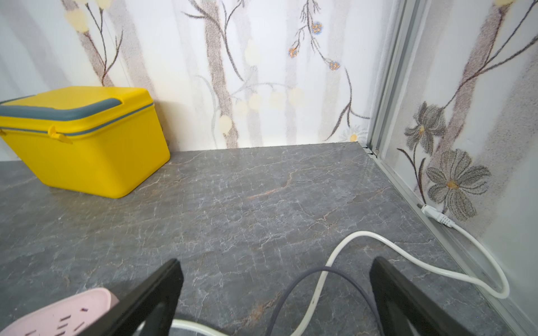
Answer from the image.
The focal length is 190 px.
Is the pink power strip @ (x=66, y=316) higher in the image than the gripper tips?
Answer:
No.
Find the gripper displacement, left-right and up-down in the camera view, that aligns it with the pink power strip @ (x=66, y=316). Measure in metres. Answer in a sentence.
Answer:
Lining up the fingers on the pink power strip @ (x=66, y=316) means moving them 0.197 meters left and 0.114 meters down.
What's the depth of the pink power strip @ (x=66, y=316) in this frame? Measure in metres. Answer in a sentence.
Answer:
The distance from the camera to the pink power strip @ (x=66, y=316) is 0.180 meters.
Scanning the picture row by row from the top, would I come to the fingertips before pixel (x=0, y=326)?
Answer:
Yes.
